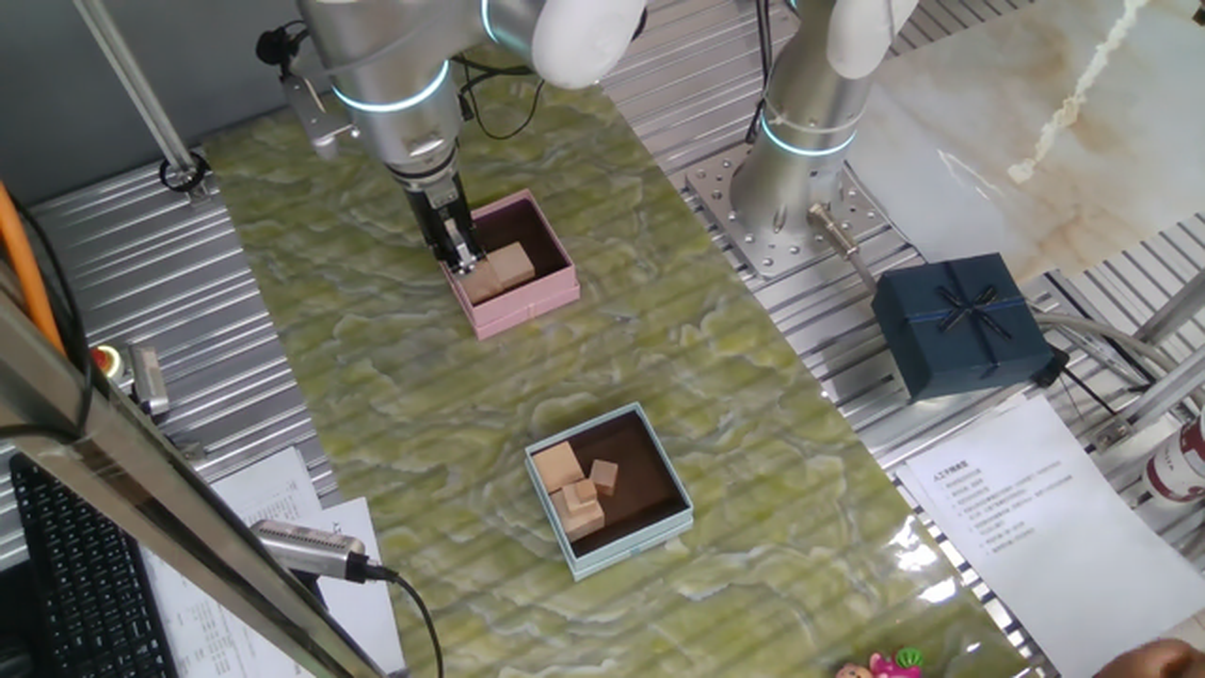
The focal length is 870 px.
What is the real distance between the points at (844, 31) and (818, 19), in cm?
3.6
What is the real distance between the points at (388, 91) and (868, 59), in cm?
57.0
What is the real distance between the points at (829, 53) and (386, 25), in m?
0.54
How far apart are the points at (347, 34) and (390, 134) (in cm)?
11.2
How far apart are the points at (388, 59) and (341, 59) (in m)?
0.04
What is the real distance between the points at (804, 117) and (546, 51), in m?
0.51
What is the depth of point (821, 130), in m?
1.08
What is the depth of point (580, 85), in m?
0.69
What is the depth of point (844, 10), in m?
0.91
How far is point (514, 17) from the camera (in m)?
0.65
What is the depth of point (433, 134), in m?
0.77
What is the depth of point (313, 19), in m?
0.65
